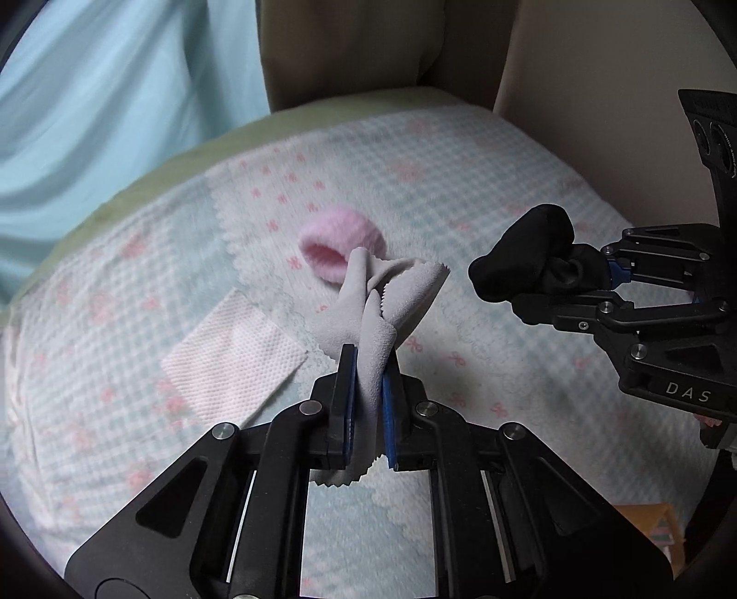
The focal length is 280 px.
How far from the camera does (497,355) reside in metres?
0.230

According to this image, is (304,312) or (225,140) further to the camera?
(225,140)

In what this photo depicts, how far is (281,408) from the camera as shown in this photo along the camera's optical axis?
20.3cm

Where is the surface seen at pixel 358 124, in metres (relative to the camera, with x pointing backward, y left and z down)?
(-0.393, 0.015, -0.244)

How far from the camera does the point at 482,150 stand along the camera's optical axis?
0.378 meters

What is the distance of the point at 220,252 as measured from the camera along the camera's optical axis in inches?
10.71

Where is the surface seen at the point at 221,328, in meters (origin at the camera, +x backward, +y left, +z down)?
(-0.230, 0.132, 0.042)

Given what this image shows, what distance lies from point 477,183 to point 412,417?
336mm

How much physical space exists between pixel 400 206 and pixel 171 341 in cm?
28.1

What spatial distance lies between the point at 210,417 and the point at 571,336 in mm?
351

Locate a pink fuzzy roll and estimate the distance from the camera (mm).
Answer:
(341, 243), 220 mm

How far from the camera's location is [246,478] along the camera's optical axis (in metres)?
0.063

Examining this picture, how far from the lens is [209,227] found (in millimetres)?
288

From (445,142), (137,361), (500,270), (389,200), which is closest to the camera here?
(500,270)

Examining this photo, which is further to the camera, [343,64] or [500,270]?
[343,64]

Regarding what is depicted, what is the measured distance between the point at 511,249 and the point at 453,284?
6.10 inches

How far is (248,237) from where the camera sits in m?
0.282

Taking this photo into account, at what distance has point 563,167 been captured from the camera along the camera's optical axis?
38.3cm

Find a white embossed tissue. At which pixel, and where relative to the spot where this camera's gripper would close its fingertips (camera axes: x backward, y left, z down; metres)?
(235, 346), offset (-0.093, 0.116, 0.021)
